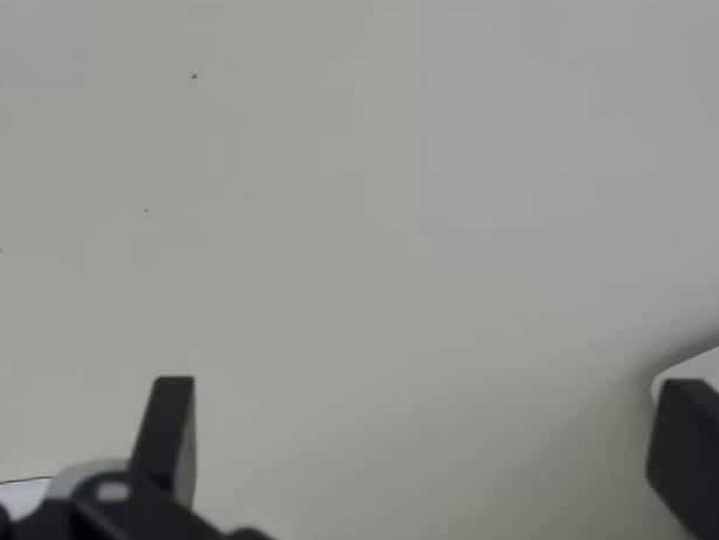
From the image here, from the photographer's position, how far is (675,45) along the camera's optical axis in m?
0.416

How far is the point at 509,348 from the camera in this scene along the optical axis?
1.575 feet

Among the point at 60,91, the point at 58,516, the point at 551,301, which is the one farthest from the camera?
the point at 551,301

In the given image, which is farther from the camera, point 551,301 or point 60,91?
point 551,301

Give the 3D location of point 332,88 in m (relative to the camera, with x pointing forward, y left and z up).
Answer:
(0.406, 0.014, 0.084)

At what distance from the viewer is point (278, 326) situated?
0.460 metres

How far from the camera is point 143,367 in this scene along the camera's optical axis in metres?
0.462

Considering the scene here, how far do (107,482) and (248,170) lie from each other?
31.8 centimetres

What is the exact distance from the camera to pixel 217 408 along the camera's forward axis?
0.479 m

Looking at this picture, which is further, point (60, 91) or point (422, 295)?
point (422, 295)

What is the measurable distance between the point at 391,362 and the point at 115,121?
0.197m

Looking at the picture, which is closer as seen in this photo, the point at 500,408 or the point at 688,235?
the point at 688,235

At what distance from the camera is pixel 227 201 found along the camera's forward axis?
16.73 inches

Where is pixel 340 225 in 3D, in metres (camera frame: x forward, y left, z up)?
(0.437, 0.011, 0.022)

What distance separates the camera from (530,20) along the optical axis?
403 mm

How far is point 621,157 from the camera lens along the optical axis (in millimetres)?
437

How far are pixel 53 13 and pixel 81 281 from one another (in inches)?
5.31

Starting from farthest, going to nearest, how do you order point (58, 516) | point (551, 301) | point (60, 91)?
point (551, 301) > point (60, 91) > point (58, 516)

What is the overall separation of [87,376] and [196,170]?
13.8 centimetres

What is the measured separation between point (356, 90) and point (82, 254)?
161mm

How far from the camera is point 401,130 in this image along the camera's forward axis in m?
0.419

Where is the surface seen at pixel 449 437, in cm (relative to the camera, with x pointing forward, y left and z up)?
(50.4, -5.2, -9.8)

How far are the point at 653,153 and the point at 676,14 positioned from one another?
0.065 m
